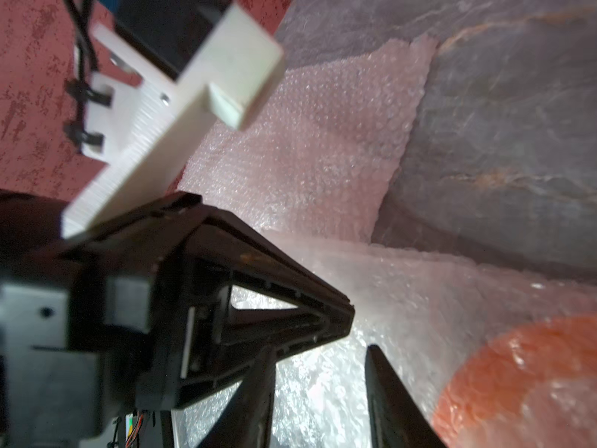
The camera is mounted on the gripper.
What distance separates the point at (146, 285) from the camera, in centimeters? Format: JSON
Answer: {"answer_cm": 6.8}
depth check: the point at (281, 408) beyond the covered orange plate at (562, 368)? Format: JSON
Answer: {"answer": true}
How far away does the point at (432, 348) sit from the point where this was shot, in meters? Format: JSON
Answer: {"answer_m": 0.138}
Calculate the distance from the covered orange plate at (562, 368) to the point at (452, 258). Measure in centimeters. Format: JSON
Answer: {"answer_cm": 6.2}
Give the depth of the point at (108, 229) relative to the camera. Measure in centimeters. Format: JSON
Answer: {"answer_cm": 8.5}
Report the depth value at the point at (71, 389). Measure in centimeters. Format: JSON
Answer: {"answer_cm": 6.8}
